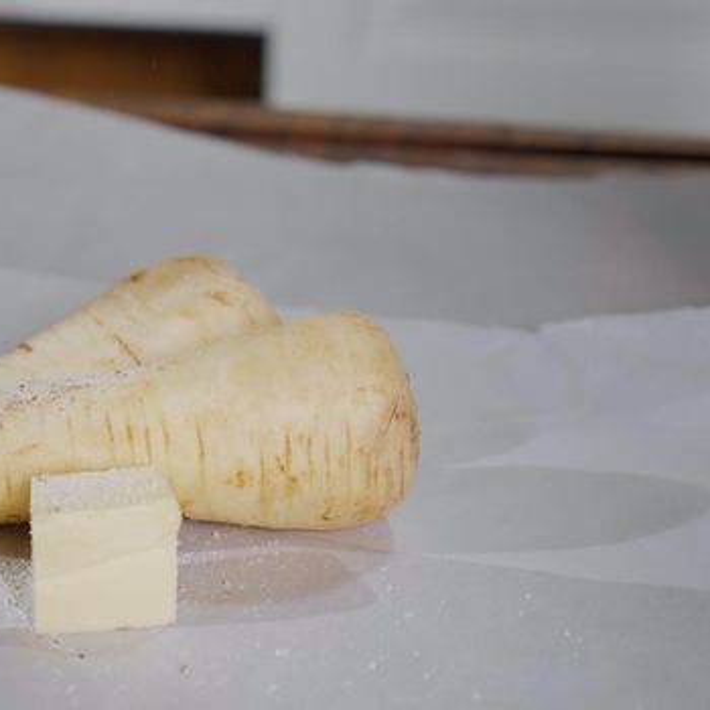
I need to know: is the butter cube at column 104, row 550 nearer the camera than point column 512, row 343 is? Yes.
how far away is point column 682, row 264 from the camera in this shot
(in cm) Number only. 77.7
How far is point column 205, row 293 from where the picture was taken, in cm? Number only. 64.8
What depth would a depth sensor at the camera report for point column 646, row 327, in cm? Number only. 71.9
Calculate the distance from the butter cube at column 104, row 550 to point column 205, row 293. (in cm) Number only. 12.6
